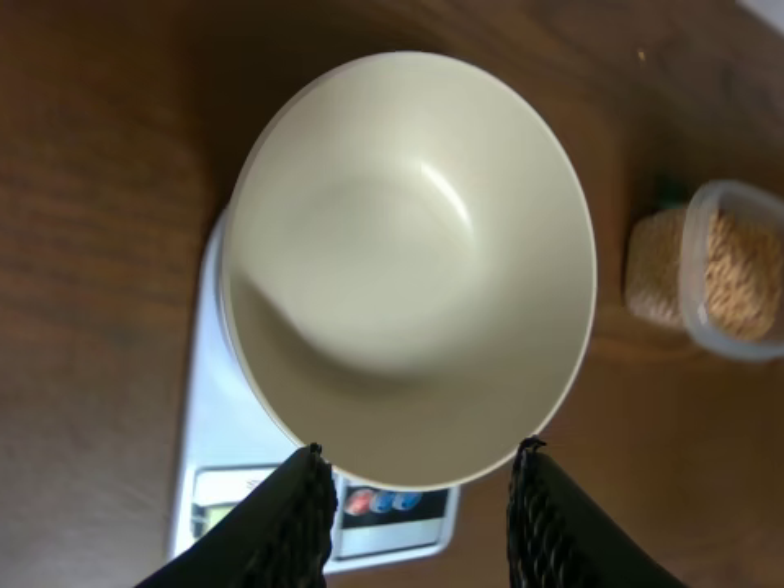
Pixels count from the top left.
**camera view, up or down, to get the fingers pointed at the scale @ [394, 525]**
Down.

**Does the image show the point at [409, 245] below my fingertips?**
No.

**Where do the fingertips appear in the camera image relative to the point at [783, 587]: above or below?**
Above.

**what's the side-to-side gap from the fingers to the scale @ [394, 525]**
Left by 1.7 centimeters.

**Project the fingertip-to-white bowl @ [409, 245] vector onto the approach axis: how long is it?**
18.4 centimeters.

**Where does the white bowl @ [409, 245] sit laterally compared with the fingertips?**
Left by 0.8 centimeters.

